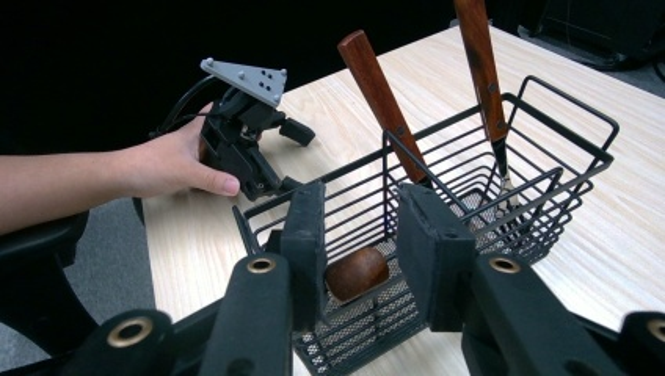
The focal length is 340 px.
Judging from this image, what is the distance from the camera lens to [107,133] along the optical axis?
983 mm

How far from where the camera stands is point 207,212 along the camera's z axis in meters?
0.38

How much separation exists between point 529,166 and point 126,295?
118.5 centimetres

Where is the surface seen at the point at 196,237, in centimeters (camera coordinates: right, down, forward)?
(-14.3, 5.3, 36.2)

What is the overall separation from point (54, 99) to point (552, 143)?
1085 millimetres

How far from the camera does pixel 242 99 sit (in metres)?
0.31

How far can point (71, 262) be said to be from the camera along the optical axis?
3.896ft

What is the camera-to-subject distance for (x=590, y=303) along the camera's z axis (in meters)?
0.26

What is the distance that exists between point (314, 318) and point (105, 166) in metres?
0.32

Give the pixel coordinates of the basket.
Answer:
[549,101]

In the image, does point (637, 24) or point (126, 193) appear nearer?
point (126, 193)

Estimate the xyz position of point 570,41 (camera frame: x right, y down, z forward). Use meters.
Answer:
(1.059, -0.650, 1.503)

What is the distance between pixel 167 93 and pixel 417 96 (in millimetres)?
814

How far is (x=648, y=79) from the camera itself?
53.35 inches

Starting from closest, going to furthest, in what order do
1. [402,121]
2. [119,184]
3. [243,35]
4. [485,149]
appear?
[402,121]
[119,184]
[485,149]
[243,35]

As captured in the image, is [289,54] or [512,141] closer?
[512,141]

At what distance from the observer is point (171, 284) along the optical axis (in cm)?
32.6

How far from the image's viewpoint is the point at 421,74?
1.655ft
